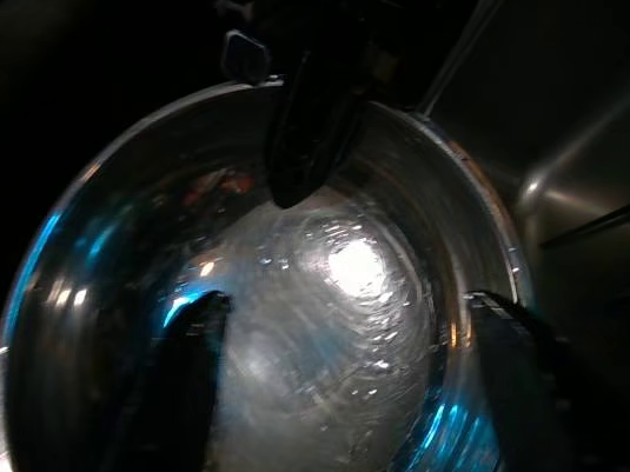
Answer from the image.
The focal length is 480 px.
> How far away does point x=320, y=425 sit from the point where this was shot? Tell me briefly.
Estimated at 8.0in.
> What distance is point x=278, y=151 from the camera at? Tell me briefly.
Depth: 7.2in.
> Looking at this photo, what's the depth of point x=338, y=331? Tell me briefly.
8.4in.
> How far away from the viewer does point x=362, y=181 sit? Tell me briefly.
Somewhere near 8.4in.
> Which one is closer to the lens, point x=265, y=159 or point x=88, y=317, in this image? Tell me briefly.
Point x=265, y=159 is nearer.
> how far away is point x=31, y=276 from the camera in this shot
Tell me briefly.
7.6in or so.
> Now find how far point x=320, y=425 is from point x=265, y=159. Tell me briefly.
Roughly 4.5in in a straight line.
